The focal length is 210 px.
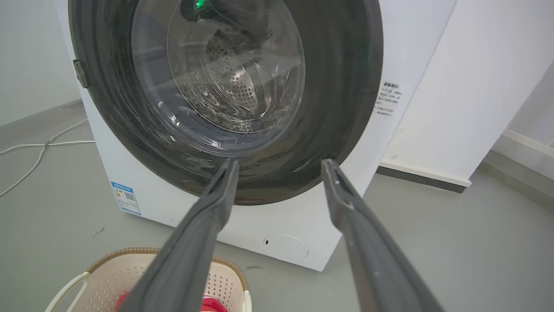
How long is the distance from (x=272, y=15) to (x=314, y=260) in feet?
1.76

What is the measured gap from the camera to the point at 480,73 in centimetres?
75.0

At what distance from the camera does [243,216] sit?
0.51m

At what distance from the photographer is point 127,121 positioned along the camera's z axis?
0.41 metres

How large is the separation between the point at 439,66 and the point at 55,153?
61.65 inches

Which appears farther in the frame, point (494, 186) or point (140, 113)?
point (494, 186)

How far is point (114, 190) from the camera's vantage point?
1.927 ft

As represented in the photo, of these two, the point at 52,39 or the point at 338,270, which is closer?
the point at 338,270

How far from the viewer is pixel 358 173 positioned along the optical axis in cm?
37.8

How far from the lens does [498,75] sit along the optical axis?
74.0 cm

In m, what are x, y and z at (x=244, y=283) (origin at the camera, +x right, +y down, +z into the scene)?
(-0.060, 0.246, 0.402)

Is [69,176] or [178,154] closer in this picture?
[178,154]

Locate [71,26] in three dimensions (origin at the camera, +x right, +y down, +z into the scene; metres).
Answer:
(-0.339, -0.211, 0.335)

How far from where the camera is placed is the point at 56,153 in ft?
2.80

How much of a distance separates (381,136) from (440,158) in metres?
0.84

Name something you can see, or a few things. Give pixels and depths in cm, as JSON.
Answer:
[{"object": "basket", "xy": [117, 268], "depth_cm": 41.6}, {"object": "white wall panel", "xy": [467, 86], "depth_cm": 78.2}]

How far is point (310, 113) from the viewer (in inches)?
12.84

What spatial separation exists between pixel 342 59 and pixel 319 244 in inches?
16.01
